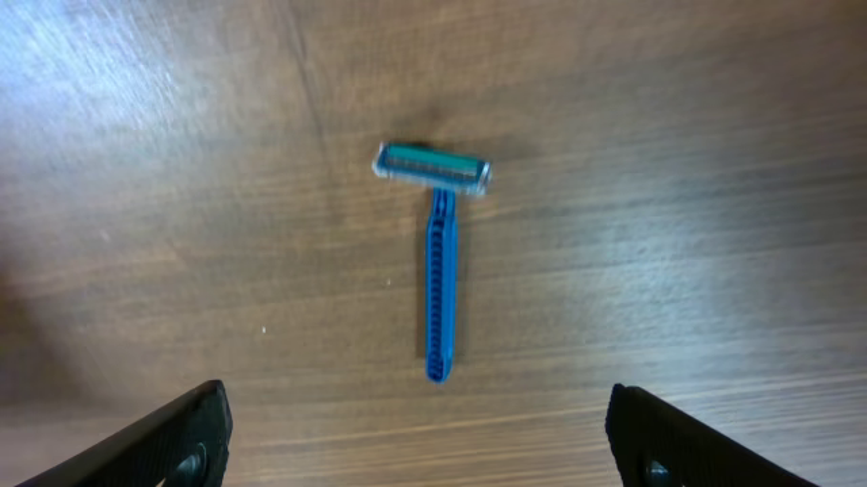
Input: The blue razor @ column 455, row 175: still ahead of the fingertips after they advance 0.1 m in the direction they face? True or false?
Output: False
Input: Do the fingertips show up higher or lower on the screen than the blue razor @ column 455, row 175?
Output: Lower
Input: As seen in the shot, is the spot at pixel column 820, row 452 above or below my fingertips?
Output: Below
